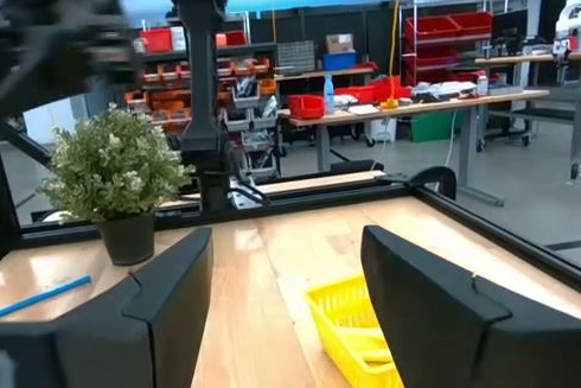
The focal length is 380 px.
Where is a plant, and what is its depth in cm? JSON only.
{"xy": [120, 172], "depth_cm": 49.1}
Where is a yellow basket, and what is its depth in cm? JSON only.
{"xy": [359, 334], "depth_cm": 34.3}
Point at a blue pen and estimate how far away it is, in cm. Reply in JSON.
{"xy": [80, 281], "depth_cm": 51.6}
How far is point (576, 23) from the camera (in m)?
2.92
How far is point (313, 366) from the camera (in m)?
0.34
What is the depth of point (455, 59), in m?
4.26
